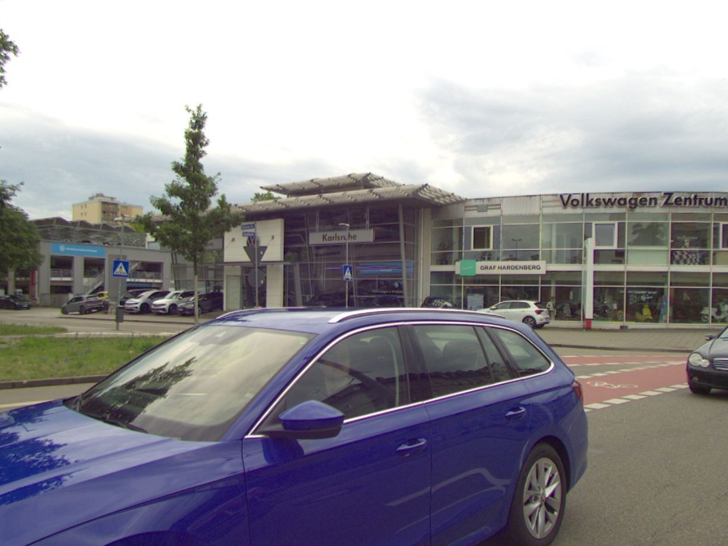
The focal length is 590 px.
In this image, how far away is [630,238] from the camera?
1473 inches

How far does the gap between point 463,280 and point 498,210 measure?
4.39 meters

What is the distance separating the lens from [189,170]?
645 inches

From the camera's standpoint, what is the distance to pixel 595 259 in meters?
31.8

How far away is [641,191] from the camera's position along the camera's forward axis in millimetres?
34004

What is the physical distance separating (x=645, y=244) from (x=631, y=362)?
20458mm

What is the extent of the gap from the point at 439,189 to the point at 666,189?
39.7 feet

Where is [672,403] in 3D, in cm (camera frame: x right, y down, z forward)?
(464, 192, 943)

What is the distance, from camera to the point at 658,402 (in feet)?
31.5

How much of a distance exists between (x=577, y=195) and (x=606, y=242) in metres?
5.53

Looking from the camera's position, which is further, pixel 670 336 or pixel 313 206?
pixel 313 206

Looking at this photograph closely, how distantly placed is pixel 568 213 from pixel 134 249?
5591 cm

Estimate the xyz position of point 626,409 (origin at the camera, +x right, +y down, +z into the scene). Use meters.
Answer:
(3.74, 1.89, 8.87)

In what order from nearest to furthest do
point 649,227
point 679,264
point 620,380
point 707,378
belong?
point 707,378 < point 620,380 < point 679,264 < point 649,227

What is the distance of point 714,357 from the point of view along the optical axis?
10.5 meters

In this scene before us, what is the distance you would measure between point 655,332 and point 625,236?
9.67m

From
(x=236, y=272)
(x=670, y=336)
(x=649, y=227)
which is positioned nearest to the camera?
(x=670, y=336)

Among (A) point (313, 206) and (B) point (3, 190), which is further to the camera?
(A) point (313, 206)

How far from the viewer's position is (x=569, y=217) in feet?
117

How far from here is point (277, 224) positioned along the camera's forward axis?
39094 millimetres

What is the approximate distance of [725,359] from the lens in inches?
405

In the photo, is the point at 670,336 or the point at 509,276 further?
the point at 509,276

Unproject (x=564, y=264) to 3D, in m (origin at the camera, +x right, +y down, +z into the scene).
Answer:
(11.09, -0.44, 34.49)
